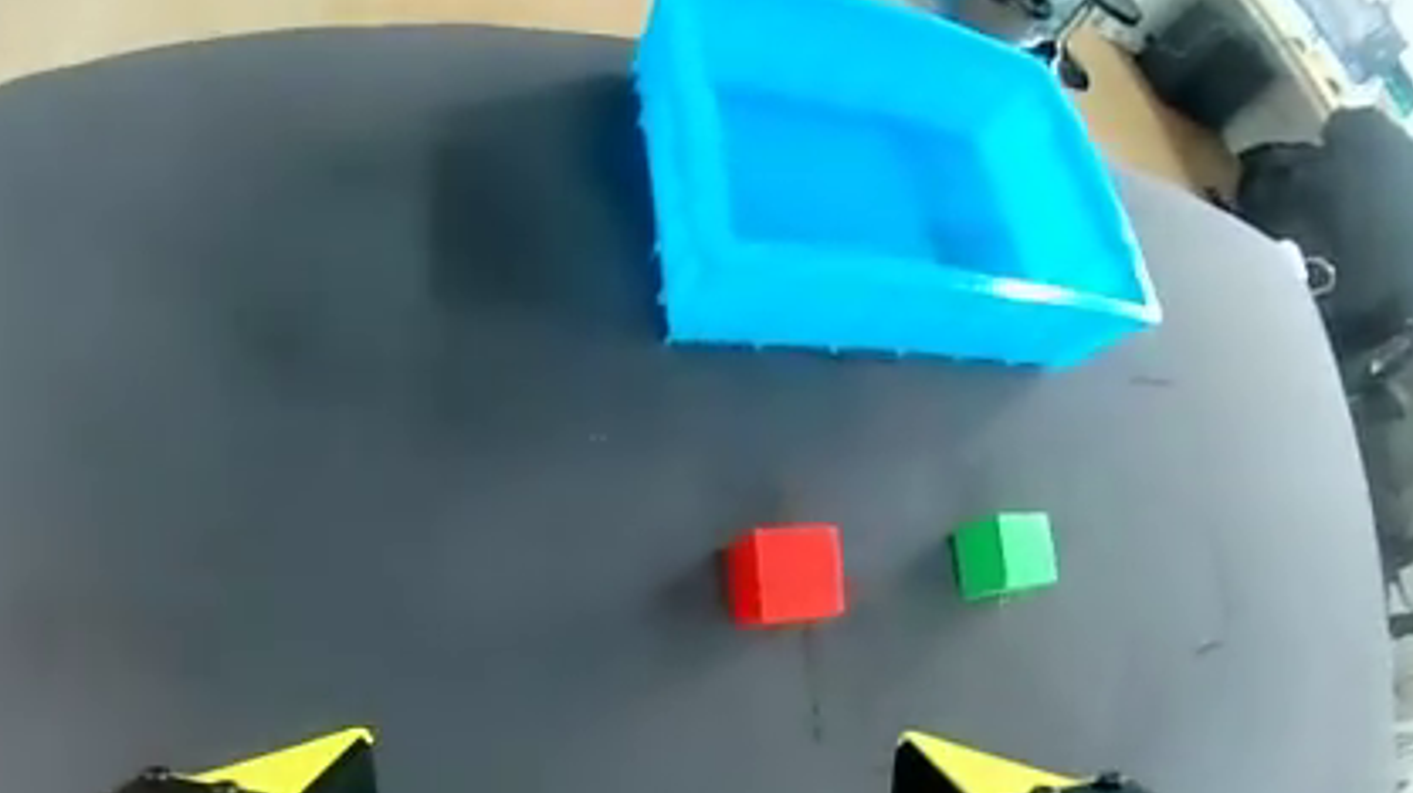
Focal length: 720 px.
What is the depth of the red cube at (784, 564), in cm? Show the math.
Real size ≈ 3.2 cm
Edges: (784, 526), (784, 625)
Apparent size = 625 - 526 = 99 px
Depth = focal length × real size / apparent size = 720 × 3.2 / 99 = 23.3 cm
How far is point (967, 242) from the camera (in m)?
0.32
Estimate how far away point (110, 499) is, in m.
0.21
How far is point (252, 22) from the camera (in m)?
1.11
